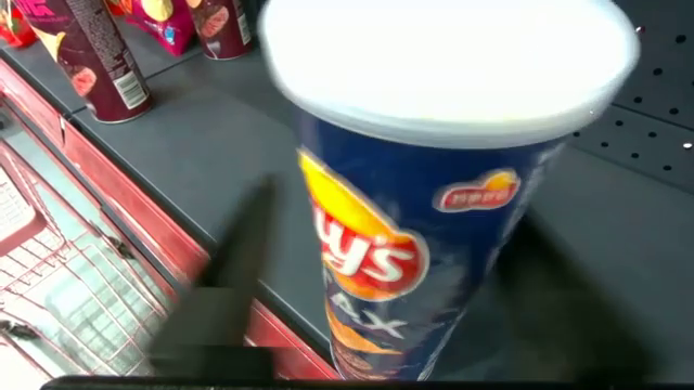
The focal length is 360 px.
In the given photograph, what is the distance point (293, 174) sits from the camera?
12.94 inches

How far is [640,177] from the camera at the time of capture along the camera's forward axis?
1.057 feet

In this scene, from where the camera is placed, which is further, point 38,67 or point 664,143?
point 38,67

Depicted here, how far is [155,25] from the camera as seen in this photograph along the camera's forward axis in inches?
18.84

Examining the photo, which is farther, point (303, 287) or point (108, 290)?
point (108, 290)

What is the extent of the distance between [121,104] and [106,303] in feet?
3.65

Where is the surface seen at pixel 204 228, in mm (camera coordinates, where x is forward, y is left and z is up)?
(289, 116, -25)

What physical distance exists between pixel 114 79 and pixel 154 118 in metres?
0.05

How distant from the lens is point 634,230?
288 millimetres

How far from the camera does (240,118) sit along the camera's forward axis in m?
0.39

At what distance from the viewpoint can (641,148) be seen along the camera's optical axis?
0.31 m

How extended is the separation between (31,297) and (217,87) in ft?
4.29

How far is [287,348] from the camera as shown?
237 millimetres

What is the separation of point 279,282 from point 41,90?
0.42 meters

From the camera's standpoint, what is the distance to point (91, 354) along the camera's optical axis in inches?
43.44

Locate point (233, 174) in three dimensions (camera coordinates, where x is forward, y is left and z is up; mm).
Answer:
(329, 105, 21)

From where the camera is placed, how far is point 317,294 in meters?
0.25

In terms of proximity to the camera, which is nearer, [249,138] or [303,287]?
[303,287]

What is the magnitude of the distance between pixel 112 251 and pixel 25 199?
756mm

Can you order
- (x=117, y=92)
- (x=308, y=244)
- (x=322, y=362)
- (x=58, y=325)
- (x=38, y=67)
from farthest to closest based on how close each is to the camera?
(x=58, y=325) → (x=38, y=67) → (x=117, y=92) → (x=308, y=244) → (x=322, y=362)

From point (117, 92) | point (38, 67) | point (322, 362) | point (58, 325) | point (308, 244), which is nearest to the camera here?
point (322, 362)

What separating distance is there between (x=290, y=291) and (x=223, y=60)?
0.35m

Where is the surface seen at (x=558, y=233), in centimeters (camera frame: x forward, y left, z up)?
(28.6, -16.8, -2.9)
